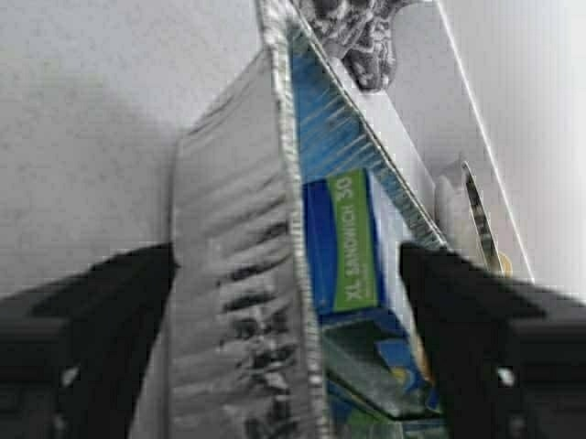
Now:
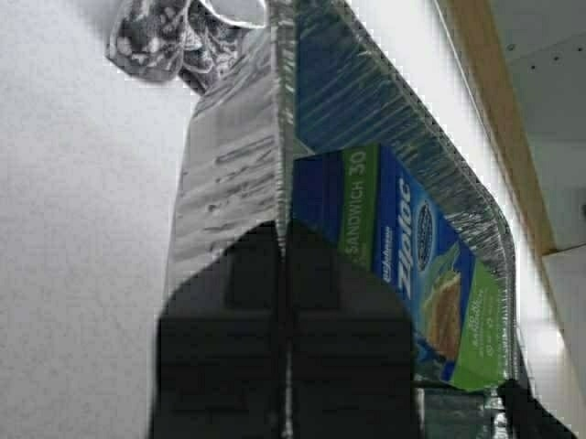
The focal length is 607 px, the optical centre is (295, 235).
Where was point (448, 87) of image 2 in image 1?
out of view
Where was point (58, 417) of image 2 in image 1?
out of view
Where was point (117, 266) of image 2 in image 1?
hidden
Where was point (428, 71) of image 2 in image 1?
out of view
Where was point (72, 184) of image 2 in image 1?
hidden
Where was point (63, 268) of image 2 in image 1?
hidden
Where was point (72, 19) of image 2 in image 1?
out of view
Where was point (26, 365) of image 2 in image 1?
out of view
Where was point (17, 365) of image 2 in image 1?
out of view
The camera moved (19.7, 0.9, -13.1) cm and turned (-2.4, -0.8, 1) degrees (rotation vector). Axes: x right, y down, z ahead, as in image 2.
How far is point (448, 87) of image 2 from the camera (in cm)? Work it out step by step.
Same point in image 1: out of view, so can't triangulate
Estimated depth: about 91.3 cm
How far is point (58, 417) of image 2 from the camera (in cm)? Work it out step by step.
Same point in image 1: out of view, so can't triangulate
Estimated depth: about 39.1 cm
